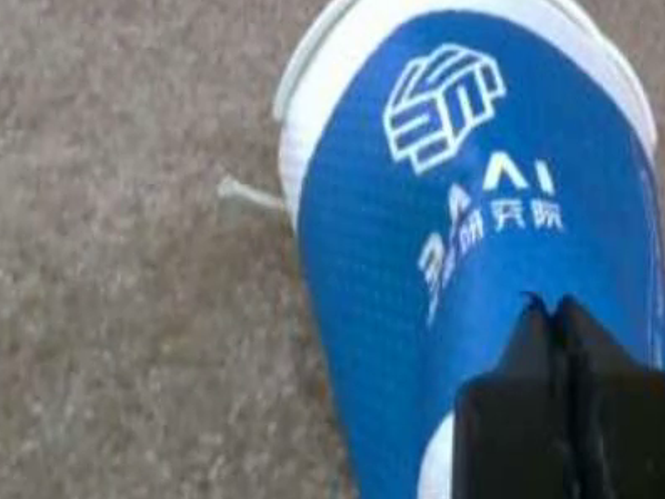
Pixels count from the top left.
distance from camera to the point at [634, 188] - 164 mm
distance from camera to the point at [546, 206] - 147 mm
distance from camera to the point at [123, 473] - 186 mm
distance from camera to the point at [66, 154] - 261 mm
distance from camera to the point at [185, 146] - 267 mm
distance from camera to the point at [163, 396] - 201 mm
